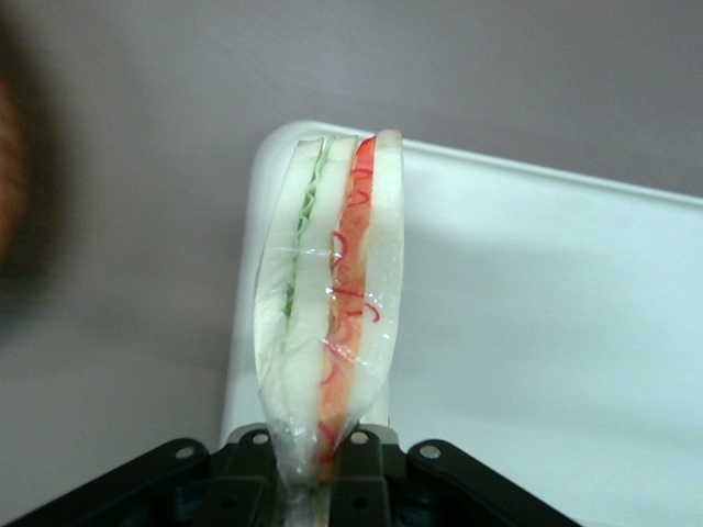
What is the distance between the camera and the point at x=238, y=227? 27.6 centimetres
Report the depth value at the sandwich located at x=330, y=307. 13.2 centimetres
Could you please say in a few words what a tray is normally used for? Holding or carrying items
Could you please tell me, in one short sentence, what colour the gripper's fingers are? The gripper's fingers are black.
Given the point at x=188, y=460 and the point at x=664, y=317, return the one closer to the camera. the point at x=188, y=460
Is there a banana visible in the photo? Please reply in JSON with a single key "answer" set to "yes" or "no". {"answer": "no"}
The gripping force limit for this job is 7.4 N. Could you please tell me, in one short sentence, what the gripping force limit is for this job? The gripping force limit is 7.4 N.
